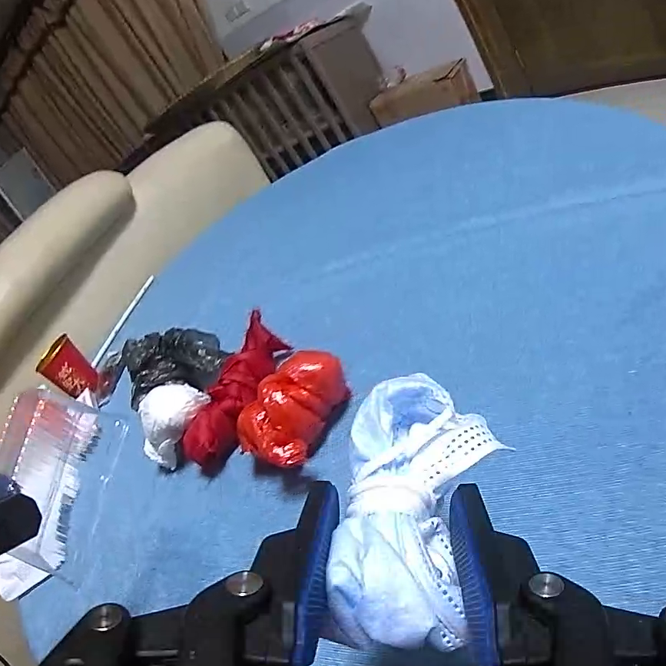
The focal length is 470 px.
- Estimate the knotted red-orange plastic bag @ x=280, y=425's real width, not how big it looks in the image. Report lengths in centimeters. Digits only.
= 4.4
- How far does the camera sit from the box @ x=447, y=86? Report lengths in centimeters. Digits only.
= 187.9
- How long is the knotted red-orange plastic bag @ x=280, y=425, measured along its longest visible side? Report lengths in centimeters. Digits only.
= 7.1
